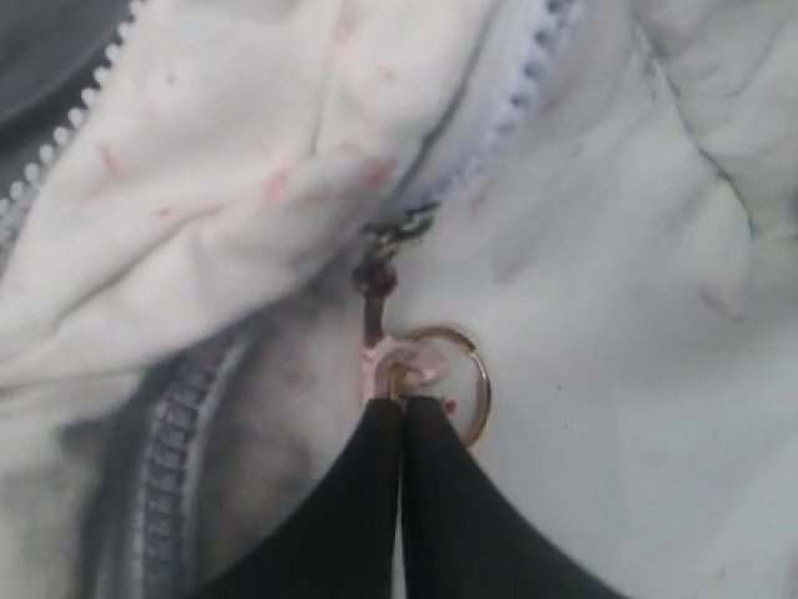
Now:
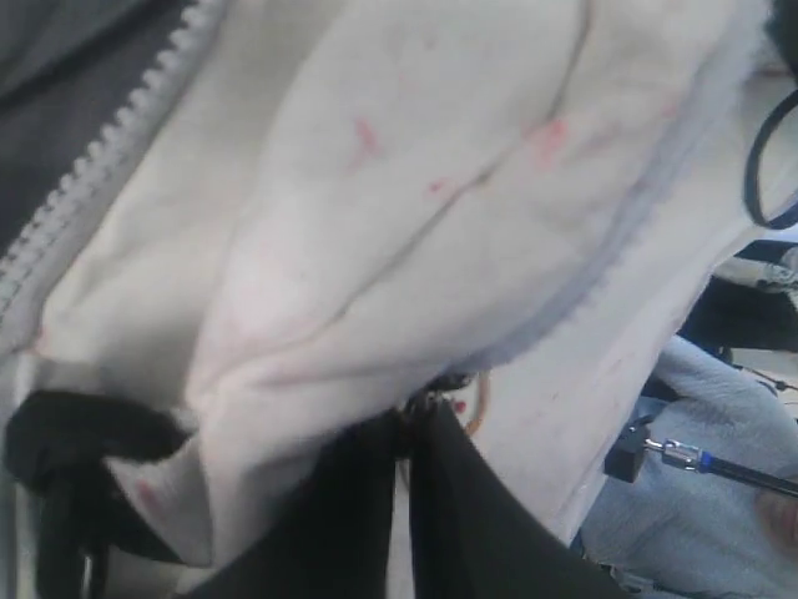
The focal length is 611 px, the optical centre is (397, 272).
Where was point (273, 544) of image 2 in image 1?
on the gripper
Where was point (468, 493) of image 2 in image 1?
on the gripper
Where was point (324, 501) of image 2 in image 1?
on the gripper
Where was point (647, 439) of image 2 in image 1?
out of view
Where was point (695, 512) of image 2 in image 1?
out of view
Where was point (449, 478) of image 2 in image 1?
on the gripper
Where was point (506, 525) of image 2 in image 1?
on the gripper
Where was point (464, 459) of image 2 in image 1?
on the gripper
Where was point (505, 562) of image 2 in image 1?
on the gripper
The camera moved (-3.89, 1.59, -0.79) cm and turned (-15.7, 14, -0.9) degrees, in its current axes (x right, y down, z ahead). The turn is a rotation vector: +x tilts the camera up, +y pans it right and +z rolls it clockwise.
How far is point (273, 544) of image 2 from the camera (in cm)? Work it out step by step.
In image 1: it moves with the camera, so can't triangulate
Depth by eye ≈ 6.9 cm
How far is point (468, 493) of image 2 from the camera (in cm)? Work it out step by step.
In image 1: it moves with the camera, so can't triangulate
Depth by eye ≈ 8.2 cm
